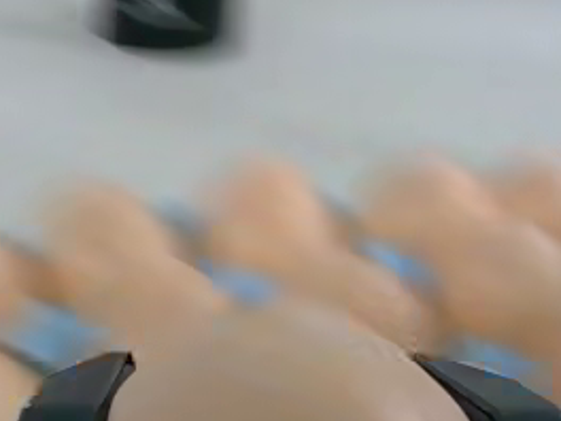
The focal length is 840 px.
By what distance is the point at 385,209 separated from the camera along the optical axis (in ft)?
0.81

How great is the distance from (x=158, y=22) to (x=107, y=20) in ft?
0.12

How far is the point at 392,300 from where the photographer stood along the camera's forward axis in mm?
215

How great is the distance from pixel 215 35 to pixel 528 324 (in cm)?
34.3

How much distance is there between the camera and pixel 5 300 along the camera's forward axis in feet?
0.65

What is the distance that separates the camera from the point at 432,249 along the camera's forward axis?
22.9 cm

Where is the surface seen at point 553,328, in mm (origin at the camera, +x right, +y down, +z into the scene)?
(67, 30, 212)

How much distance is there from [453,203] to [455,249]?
2.3 cm

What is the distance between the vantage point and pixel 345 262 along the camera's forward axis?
22.5 centimetres

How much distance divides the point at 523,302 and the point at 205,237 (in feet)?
0.28

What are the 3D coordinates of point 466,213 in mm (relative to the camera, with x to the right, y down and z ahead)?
(51, 2, 239)

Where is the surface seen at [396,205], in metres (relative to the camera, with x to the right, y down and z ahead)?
(0.033, -0.001, 0.247)

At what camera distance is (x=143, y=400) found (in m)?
0.07

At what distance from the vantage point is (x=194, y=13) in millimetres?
493

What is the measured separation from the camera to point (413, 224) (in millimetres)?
239

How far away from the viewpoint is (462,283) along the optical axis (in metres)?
0.22

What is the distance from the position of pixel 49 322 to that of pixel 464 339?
0.340ft
